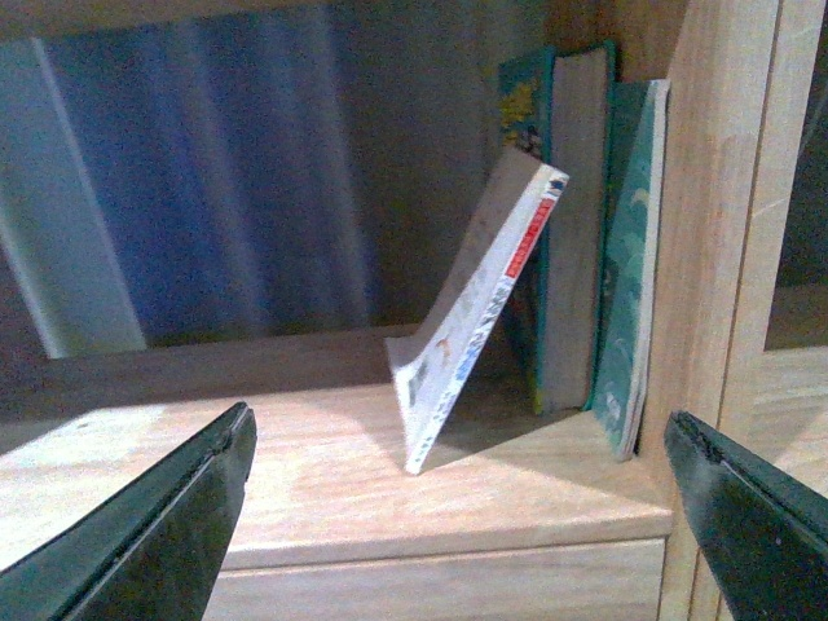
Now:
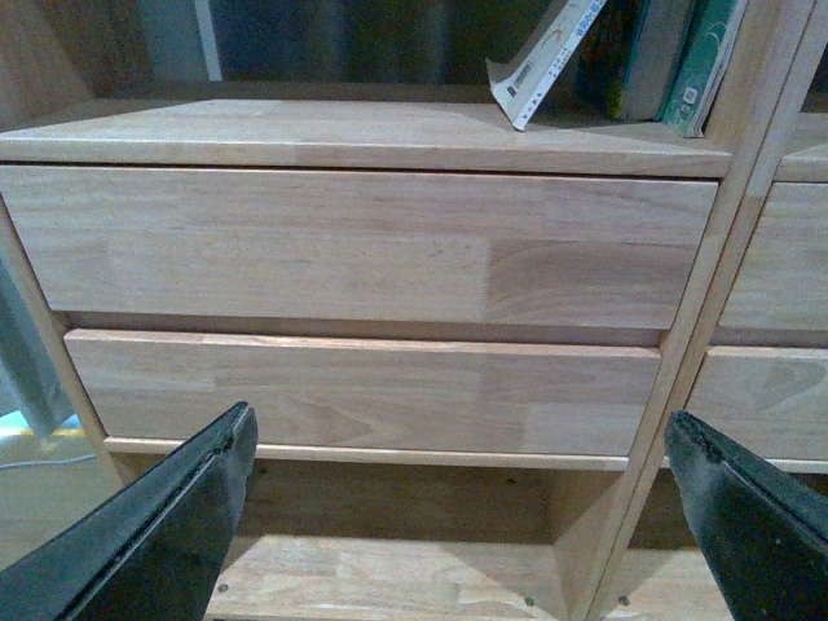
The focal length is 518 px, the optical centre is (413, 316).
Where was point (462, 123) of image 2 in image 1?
[352, 453]
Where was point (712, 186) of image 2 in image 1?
[657, 544]
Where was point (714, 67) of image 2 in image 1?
[632, 392]
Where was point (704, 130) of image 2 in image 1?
[637, 452]
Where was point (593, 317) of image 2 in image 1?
out of view
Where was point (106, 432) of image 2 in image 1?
out of view
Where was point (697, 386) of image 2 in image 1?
out of view
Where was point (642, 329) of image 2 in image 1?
out of view
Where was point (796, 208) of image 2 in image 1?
hidden
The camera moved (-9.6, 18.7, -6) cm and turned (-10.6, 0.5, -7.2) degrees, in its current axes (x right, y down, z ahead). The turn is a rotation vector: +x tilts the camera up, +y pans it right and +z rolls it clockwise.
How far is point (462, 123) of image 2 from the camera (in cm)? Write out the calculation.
Match in image 1: (352, 453)
Lens distortion: small
Without the rotation = (352, 453) rotated by (10.6, -0.5, 7.2) degrees = (339, 346)
Shift in y = 346 - 123 = 223 px
Pixels from centre = 346 - 316 = 30 px
Depth = (focal length * move down - pixels from centre * move ahead) / shift = (518 * 18.7 - 30 * (-6)) / 223 = (9686.6 - (-180)) / 223 = 9866.6 / 223 = 44.2 cm
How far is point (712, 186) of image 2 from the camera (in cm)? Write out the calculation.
Match in image 1: (657, 544)
Lens distortion: small
Without the rotation = (657, 544) rotated by (10.6, -0.5, 7.2) degrees = (613, 463)
Shift in y = 463 - 186 = 277 px
Pixels from centre = 463 - 316 = 147 px
Depth = (focal length * move down - pixels from centre * move ahead) / shift = (518 * 18.7 - 147 * (-6)) / 277 = (9686.6 - (-882)) / 277 = 10568.6 / 277 = 38.2 cm
